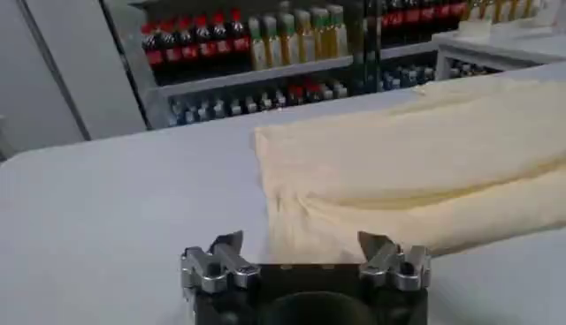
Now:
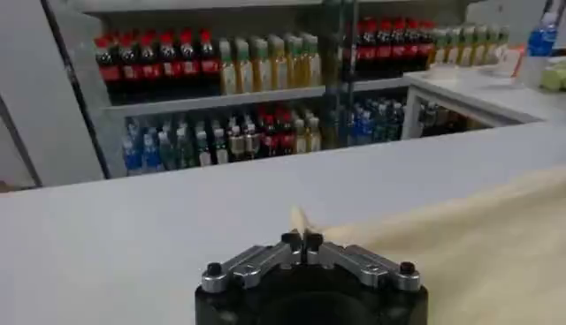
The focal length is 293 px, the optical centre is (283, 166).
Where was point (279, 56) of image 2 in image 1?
[305, 30]
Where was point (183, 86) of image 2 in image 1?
[218, 64]
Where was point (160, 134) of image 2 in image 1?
[199, 111]
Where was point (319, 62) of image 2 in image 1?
[345, 32]
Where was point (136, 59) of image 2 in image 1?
[176, 42]
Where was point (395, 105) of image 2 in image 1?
[427, 70]
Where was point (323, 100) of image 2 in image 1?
[351, 70]
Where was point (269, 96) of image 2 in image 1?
[298, 69]
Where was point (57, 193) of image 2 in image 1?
[122, 141]
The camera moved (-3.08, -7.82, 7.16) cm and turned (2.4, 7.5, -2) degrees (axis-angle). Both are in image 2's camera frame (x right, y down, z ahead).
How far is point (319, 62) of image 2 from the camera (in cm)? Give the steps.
In image 1: (345, 32)
Lens distortion: small
Corrected for the turn = (345, 32) rotated by (-2.4, -7.5, 2) degrees = (309, 50)
Shift in y = 50 - 62 = -12 px
Pixels from centre = 50 - 166 = -116 px
Depth = (focal length * move down - pixels from centre * move ahead) / shift = (293 * (-7.82) - (-116) * 7.16) / (-12) = (-2291.26 - (-830.56)) / (-12) = -1460.7 / (-12) = 121.7 cm
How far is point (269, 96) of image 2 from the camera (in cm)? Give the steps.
In image 1: (298, 69)
Lens distortion: small
Corrected for the turn = (298, 69) rotated by (-2.4, -7.5, 2) degrees = (263, 82)
Shift in y = 82 - 96 = -14 px
Pixels from centre = 82 - 166 = -84 px
Depth = (focal length * move down - pixels from centre * move ahead) / shift = (293 * (-7.82) - (-84) * 7.16) / (-14) = (-2291.26 - (-601.44)) / (-14) = -1689.82 / (-14) = 120.7 cm
